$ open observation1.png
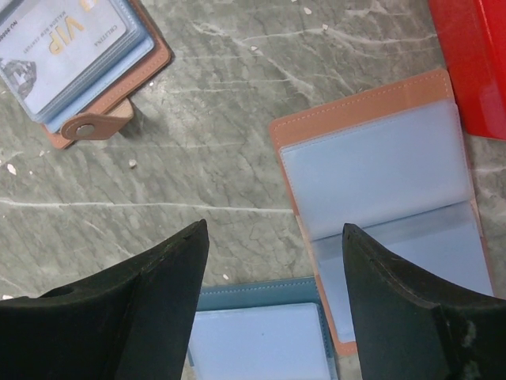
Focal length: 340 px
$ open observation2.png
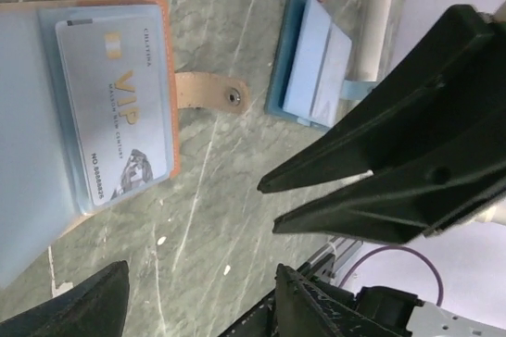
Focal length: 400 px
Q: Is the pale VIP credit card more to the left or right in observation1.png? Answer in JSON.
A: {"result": "left"}
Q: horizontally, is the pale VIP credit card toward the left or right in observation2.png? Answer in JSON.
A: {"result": "left"}
